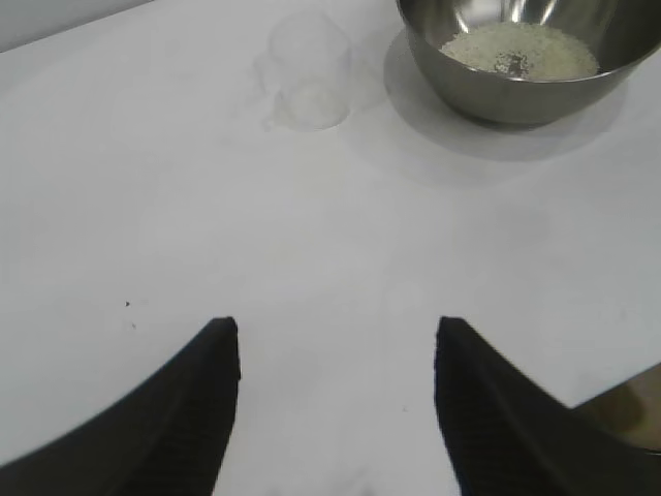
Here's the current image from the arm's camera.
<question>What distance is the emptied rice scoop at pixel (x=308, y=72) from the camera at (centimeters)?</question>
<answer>44.0 cm, roughly.</answer>
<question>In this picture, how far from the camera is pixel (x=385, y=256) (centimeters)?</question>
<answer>40.0 cm from the camera.</answer>
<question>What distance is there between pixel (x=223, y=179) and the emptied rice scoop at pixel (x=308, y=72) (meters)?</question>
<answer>roughly 0.113 m</answer>
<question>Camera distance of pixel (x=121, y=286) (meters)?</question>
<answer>Maybe 0.402 m.</answer>
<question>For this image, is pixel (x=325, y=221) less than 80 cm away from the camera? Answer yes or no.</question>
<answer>Yes</answer>
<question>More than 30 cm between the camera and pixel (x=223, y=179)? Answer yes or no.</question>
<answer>Yes</answer>
